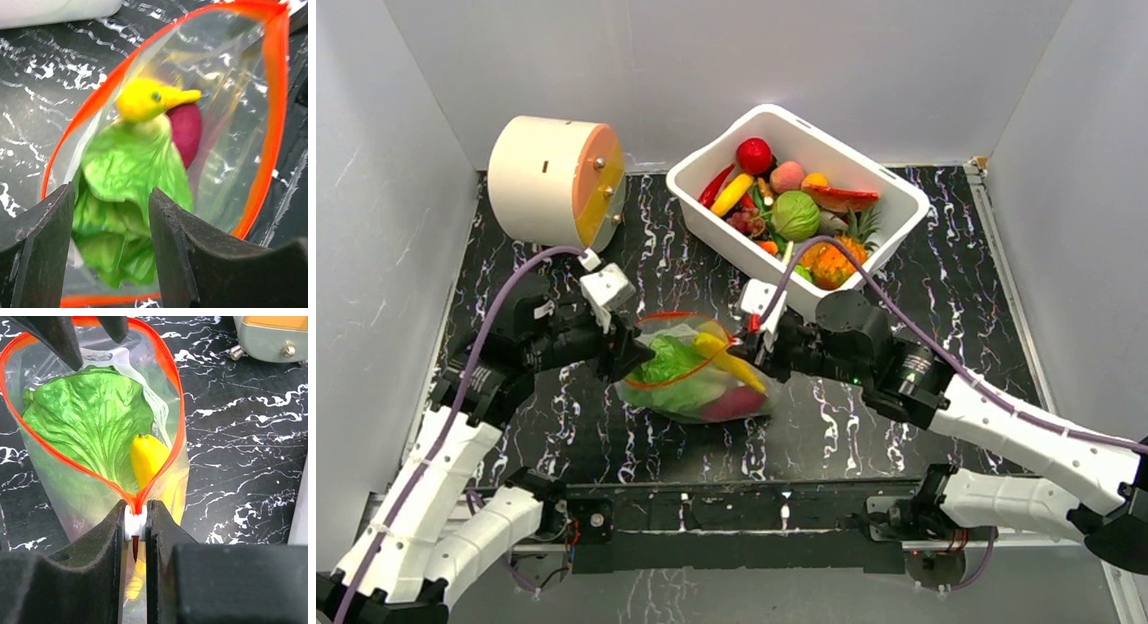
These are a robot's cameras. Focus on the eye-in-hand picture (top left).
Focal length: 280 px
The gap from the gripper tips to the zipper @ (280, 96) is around 4.2 inches.
